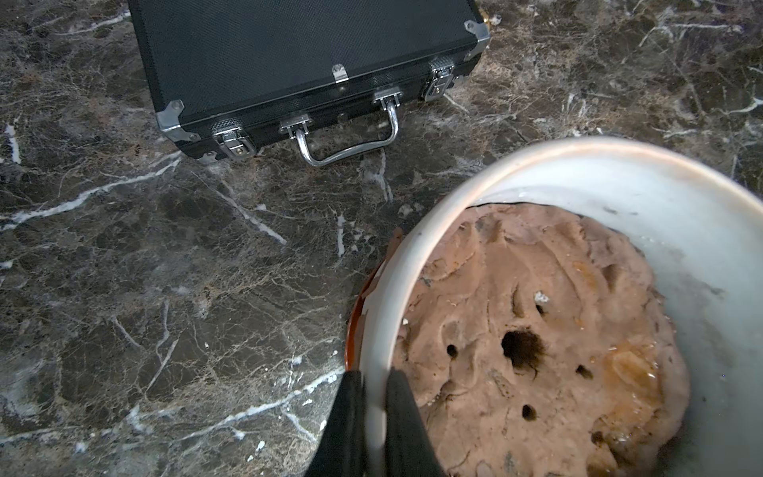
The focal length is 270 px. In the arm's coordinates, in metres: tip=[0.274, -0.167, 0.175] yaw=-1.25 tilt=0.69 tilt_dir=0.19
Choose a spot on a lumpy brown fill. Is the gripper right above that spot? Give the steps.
Lumpy brown fill: at (539, 358)
Spot straight below the gripper: (375, 382)
Gap right in the image: about 0.092 m
Gap up in the image: about -0.003 m
Image right, in the arm's axes = (cos(yaw), sin(yaw)) = (cos(-1.25), sin(-1.25)) = (0.315, -0.949)
Image up, in the arm's axes = (-sin(yaw), cos(yaw)) = (0.949, 0.315)
Move = gap right * image right + gap up * image up = 0.092 * (0.315, -0.949) + (-0.003) * (0.949, 0.315) = (0.026, -0.088) m
Target = tip + move = (0.274, -0.167) + (0.026, -0.088) = (0.300, -0.255) m
Length of the move = sqrt(0.026^2 + (-0.088)^2) = 0.092 m
Lined up (within 0.02 m)? 0.092 >= 0.02, so no
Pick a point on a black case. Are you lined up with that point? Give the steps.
Black case: at (258, 70)
Spot straight below the gripper: (375, 382)
Gap right in the image: about -0.086 m
Gap up in the image: about 0.198 m
Image right, in the arm's axes = (cos(yaw), sin(yaw)) = (cos(-1.25), sin(-1.25)) = (0.315, -0.949)
Image up, in the arm's axes = (-sin(yaw), cos(yaw)) = (0.949, 0.315)
Move = gap right * image right + gap up * image up = -0.086 * (0.315, -0.949) + 0.198 * (0.949, 0.315) = (0.161, 0.144) m
Target = tip + move = (0.274, -0.167) + (0.161, 0.144) = (0.435, -0.023) m
Length of the move = sqrt(0.161^2 + 0.144^2) = 0.216 m
Lined up (within 0.02 m)? 0.216 >= 0.02, so no
